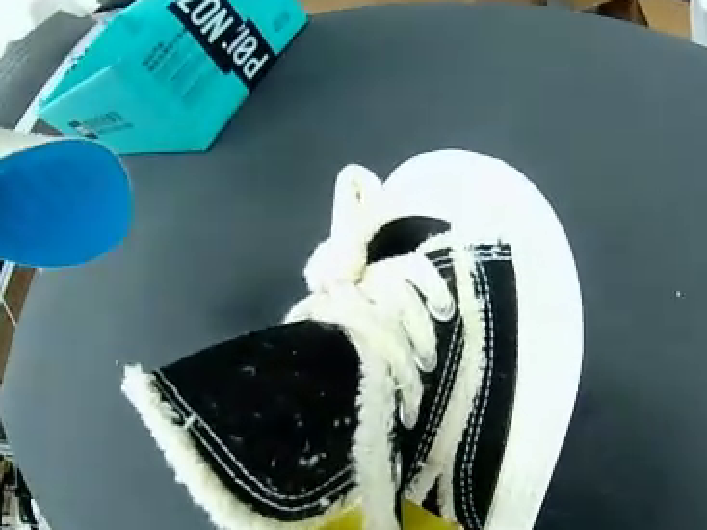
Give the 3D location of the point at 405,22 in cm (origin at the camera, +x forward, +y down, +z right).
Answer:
(37.5, -26.3, 4.9)

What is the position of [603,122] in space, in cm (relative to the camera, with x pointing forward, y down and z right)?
(23.5, -11.0, 17.1)

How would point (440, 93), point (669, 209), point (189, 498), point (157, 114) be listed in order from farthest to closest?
1. point (157, 114)
2. point (440, 93)
3. point (189, 498)
4. point (669, 209)

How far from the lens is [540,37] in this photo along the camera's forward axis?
0.296m

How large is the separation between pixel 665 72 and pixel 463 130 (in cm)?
19.1

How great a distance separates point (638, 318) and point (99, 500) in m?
0.446

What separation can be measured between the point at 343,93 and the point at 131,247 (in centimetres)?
26.5

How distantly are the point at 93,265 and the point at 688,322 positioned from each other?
56.3cm

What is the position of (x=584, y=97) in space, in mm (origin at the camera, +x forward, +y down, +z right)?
(250, -135, 167)

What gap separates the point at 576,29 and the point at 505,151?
7.02 inches

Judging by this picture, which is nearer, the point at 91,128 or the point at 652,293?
the point at 652,293

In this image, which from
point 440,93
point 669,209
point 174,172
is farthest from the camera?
point 174,172

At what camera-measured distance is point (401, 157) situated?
0.286 meters

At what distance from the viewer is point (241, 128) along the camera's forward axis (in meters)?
0.392

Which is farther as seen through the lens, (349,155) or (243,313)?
(349,155)

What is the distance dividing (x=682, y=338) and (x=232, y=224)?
1.083 ft

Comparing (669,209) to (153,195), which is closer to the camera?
(669,209)

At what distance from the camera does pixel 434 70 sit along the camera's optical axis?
31.9 centimetres

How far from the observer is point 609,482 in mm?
147

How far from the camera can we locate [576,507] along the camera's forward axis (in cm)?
14.8

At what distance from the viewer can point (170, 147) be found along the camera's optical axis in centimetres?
41.9

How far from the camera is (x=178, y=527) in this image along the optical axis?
23.1 centimetres

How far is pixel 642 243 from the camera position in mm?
191
